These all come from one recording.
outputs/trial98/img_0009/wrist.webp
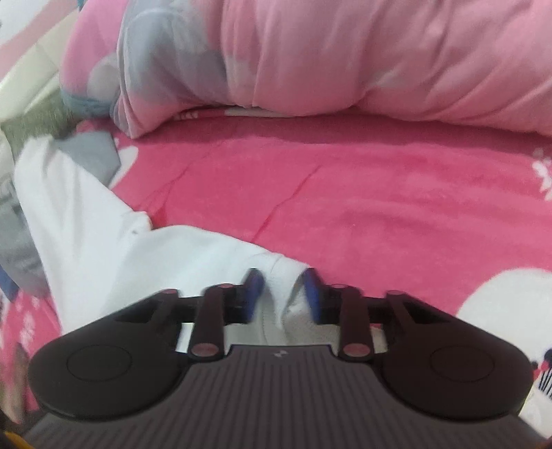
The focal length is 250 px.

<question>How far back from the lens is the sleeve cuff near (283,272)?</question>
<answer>133 mm</answer>
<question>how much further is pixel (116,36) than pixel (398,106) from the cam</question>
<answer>37 mm</answer>
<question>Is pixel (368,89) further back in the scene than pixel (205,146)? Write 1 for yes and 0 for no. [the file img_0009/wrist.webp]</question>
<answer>0</answer>
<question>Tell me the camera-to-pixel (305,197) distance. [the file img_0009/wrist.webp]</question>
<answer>202 mm</answer>
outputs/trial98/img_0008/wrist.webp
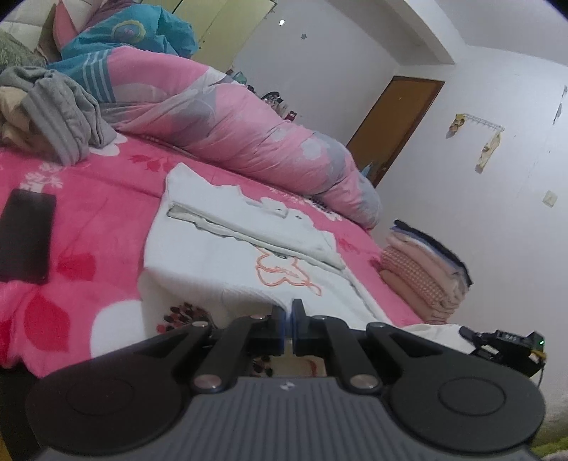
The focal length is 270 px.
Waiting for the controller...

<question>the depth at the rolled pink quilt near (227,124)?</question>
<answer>713 mm</answer>
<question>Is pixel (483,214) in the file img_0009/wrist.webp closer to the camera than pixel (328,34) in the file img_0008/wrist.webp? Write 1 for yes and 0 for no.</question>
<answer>1</answer>
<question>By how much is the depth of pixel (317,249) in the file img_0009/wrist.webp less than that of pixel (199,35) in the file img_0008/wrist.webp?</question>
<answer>1432 mm</answer>
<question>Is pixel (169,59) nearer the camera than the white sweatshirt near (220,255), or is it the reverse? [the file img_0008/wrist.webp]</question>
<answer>the white sweatshirt near (220,255)</answer>
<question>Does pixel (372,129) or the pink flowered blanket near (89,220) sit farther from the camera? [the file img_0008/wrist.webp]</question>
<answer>pixel (372,129)</answer>
